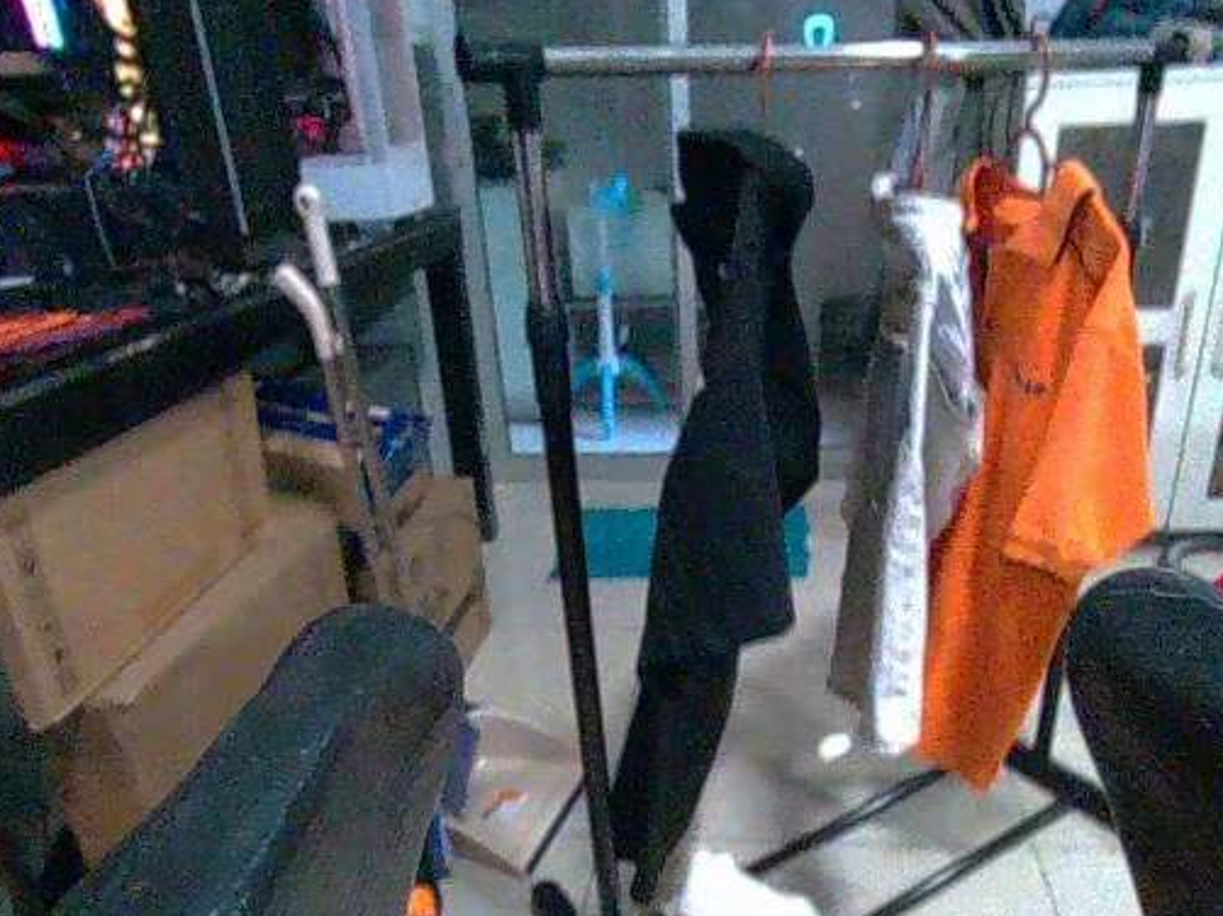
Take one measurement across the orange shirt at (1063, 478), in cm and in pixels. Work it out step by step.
Physical span ≈ 15.7 cm
Edges: (976, 470), (1153, 487)
Apparent span = √((1153 - 976)² + (487 - 470)²) = 178 px
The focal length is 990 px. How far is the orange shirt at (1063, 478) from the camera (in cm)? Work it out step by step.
Depth = focal length × physical span / apparent span = 990 × 15.7 / 178 = 87.3 cm
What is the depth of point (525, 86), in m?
0.663
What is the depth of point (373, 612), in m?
0.099
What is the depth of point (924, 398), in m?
0.863
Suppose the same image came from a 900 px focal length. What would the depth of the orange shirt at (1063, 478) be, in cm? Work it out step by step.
Depth = focal length × physical span / apparent span = 900 × 15.7 / 178 = 79.4 cm
